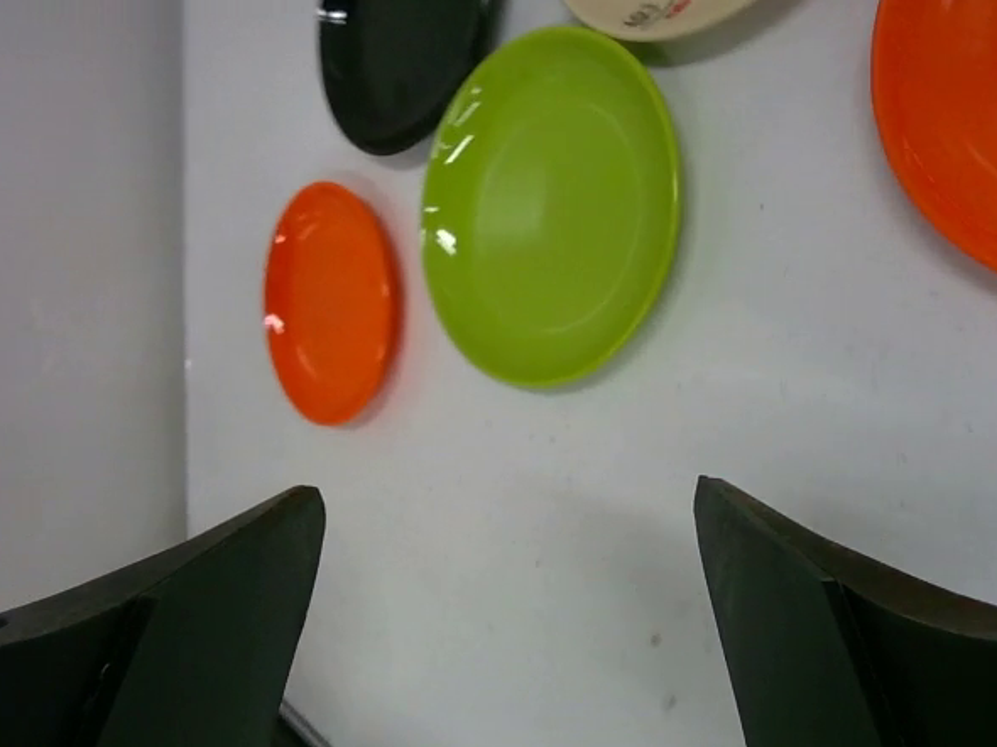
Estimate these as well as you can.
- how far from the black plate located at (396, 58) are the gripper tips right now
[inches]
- around 12 inches
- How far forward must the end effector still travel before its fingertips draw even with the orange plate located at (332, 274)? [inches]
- around 10 inches
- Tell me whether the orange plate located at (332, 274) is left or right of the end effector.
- left
